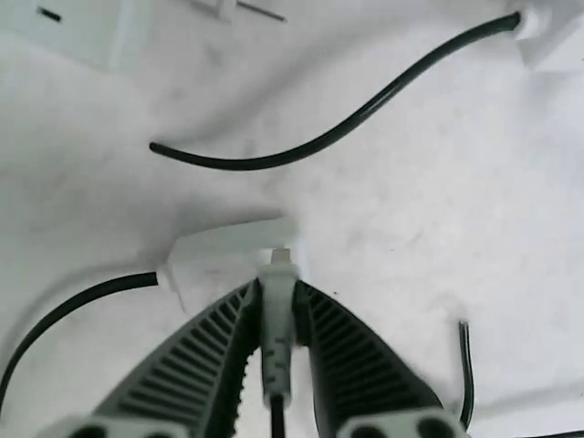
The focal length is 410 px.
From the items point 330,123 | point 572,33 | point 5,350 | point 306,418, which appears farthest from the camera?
point 306,418

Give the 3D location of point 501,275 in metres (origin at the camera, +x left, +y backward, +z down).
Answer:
(-0.091, -0.179, 0.024)

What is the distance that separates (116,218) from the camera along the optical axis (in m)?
0.156

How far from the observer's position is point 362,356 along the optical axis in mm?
94

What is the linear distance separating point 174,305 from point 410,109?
121mm

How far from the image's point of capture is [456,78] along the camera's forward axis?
0.475 feet

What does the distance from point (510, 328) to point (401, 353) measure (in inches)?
2.02

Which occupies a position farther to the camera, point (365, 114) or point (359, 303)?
point (359, 303)

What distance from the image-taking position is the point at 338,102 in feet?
0.475

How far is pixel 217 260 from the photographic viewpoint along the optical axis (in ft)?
0.507

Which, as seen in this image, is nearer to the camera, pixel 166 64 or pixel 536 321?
pixel 166 64

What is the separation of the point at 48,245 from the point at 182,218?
0.052 meters

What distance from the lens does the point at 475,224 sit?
168mm

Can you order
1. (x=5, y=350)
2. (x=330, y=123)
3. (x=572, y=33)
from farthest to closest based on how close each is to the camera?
(x=5, y=350), (x=330, y=123), (x=572, y=33)

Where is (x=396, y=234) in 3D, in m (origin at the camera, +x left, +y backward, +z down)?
(-0.042, -0.167, 0.006)

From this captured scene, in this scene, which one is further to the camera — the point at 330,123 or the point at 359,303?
the point at 359,303

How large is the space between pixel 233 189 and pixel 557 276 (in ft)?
0.480

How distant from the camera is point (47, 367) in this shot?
0.590 ft

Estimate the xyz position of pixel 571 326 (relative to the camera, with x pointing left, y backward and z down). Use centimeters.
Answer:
(-13.1, -19.3, 5.0)

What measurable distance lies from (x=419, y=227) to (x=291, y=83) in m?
0.076

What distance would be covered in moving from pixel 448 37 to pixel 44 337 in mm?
195

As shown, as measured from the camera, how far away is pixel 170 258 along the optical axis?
0.524ft

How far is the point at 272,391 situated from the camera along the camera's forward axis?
0.104 m
